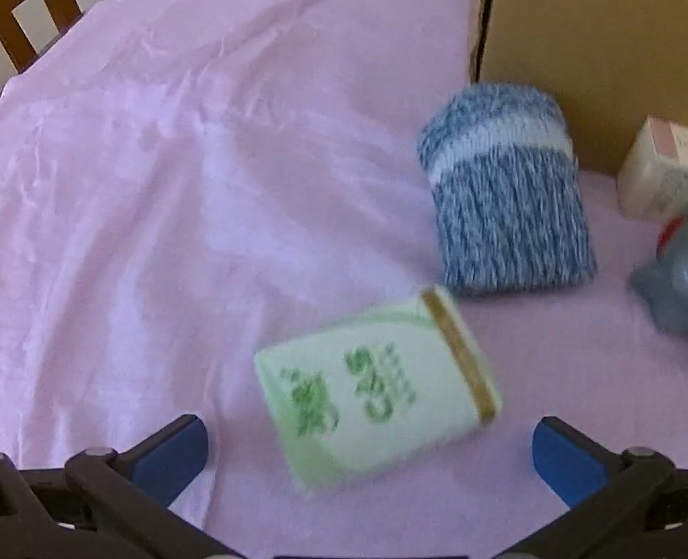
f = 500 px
which is nearer, the pale green tissue packet near x=377, y=392 or the pink tablecloth near x=128, y=187 The pale green tissue packet.
So how far is the pale green tissue packet near x=377, y=392 from pixel x=279, y=199 (inches)? Roughly 3.9 inches.
Find the depth of the rolled blue knit cloth near x=508, y=200. Give it in inches. Roughly 6.2 inches.
